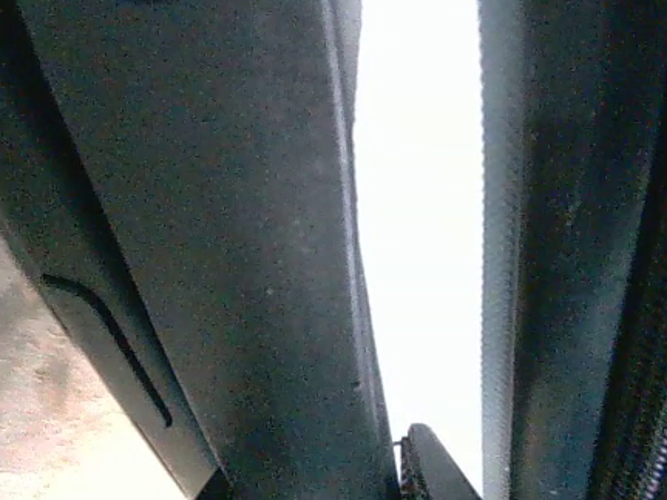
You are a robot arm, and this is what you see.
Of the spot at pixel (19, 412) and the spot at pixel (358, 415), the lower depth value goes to the spot at pixel (358, 415).
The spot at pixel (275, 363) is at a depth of 6.3 centimetres.
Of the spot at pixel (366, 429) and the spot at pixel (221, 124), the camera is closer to the spot at pixel (221, 124).
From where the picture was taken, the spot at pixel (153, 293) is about 6.1 centimetres away.
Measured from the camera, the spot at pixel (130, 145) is 5.1 centimetres away.
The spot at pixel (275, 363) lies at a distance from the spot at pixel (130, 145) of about 2.6 centimetres.
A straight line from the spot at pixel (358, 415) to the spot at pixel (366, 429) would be 0.3 centimetres long.
